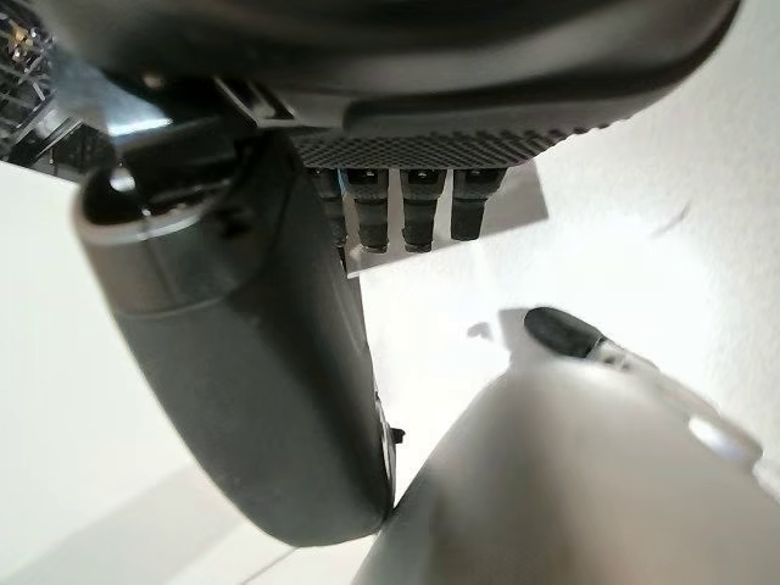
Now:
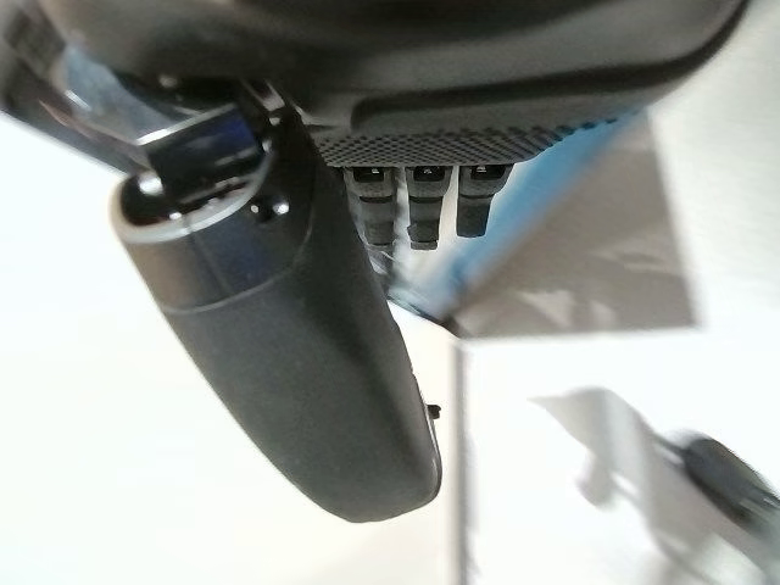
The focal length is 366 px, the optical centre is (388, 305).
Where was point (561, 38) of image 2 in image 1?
on the gripper
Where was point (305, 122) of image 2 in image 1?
on the gripper
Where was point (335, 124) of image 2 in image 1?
on the gripper
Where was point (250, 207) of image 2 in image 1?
moved
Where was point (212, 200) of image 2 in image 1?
moved
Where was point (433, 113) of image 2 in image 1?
on the gripper
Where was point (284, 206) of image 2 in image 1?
moved
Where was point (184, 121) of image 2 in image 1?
moved
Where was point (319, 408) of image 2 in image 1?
on the gripper
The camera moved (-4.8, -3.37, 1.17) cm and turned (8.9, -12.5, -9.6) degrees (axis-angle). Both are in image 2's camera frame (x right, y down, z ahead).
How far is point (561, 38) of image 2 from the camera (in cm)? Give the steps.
Match in image 1: it moves with the camera, so can't triangulate
Depth ≈ 4.2 cm
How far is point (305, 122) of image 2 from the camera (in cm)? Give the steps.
Match in image 1: it moves with the camera, so can't triangulate
Depth ≈ 5.8 cm
